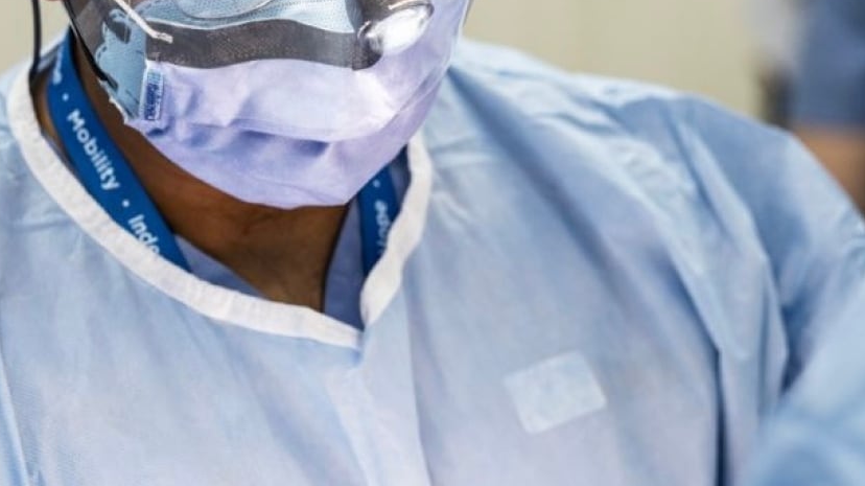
- depth of the surgical mask at (288, 20)
Tell me briefly.
- Roughly 101.5 centimeters.
- Work out how far the lanyard at (135, 198) is from the camera's viewpoint. Tell me briefly.
- Maybe 107.9 centimeters.
- Camera distance of the spot at (129, 276)? Tell me briefly.
- Maybe 106.4 centimeters.
- Between the lanyard at (135, 198) and the surgical mask at (288, 20), how far is it? Tell me briefly.
- They're about 11.7 centimeters apart.
